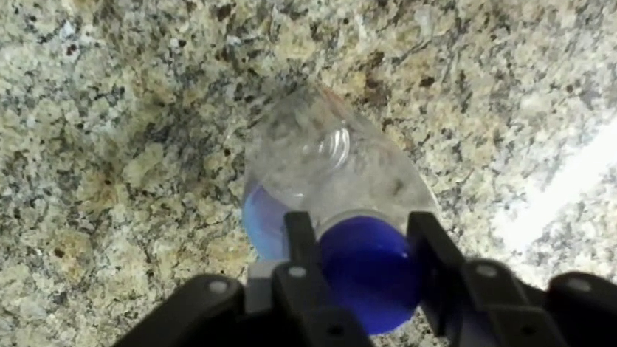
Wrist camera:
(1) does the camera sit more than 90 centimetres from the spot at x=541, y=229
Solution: no
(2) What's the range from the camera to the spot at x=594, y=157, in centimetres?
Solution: Roughly 33.9 centimetres.
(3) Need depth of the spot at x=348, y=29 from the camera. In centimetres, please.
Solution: That's 30.5 centimetres.
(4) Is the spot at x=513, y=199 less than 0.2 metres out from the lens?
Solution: no
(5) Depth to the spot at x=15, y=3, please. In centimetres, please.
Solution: The spot at x=15, y=3 sits about 28.3 centimetres away.
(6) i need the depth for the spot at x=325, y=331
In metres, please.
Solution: Estimated at 0.096 metres.
